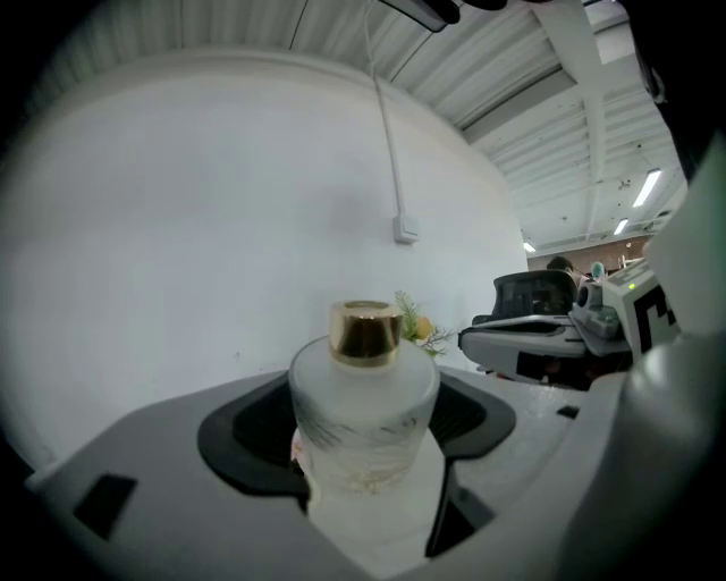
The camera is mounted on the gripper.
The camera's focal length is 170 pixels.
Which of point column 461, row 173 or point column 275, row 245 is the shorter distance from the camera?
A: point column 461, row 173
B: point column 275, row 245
B
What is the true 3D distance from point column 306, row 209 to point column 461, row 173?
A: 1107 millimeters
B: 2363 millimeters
A
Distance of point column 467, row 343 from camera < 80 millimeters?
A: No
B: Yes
A
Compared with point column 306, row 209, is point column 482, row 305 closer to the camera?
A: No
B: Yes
A
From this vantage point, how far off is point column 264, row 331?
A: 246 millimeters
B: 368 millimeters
B
